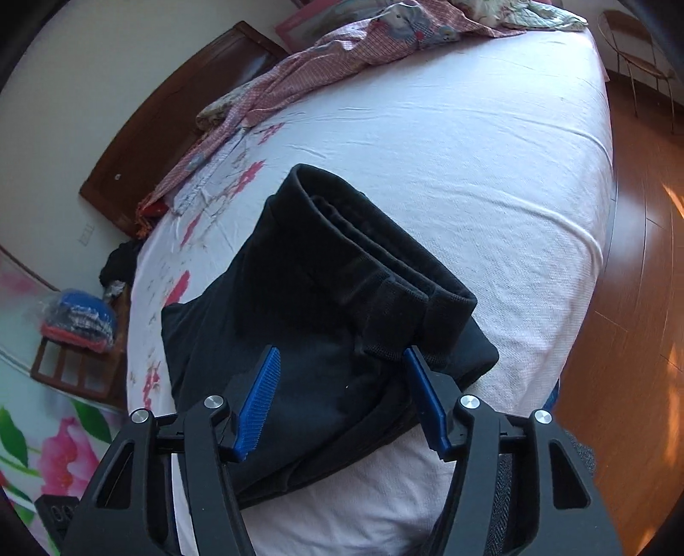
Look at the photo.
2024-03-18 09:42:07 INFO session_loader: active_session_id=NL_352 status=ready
Question: Tell me the distance from the camera to pixel <439, 441>. Give it in centimetres. Number only.
Answer: 6.3

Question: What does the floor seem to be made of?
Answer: The floor seems to be made of wooden boards.

Question: Find out if the bed at <492, 140> is farther than 10 cm from the camera
Answer: Yes.

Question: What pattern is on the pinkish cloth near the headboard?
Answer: A checked pattern

Question: depth from camera for pixel <469, 350>
Give it in centimetres. Number only.
Answer: 12.6

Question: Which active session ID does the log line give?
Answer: The active session ID is NL_352.

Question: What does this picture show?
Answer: A two-fingered gripper with blue pads is held over a folded dark garment on a bed with a white sheet, in a room with a reddish-brown floor.

